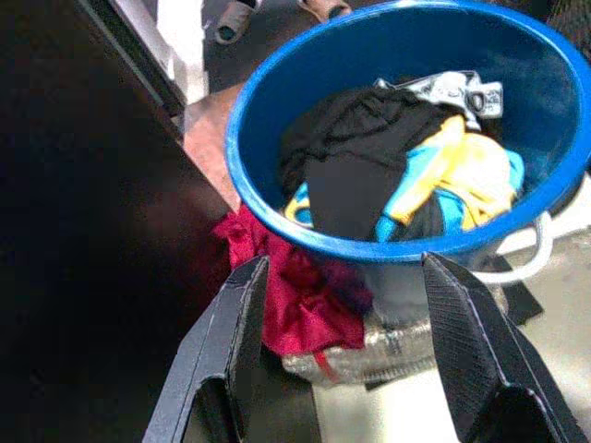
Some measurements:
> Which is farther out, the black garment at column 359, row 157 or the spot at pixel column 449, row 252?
The farther one is the black garment at column 359, row 157.
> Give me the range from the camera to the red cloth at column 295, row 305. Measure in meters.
Maybe 0.487 m.
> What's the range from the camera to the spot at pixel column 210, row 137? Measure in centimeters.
111.6 cm or so.
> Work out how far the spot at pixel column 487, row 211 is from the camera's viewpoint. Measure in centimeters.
Maybe 33.3 cm.
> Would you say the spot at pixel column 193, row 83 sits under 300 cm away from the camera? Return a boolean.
true
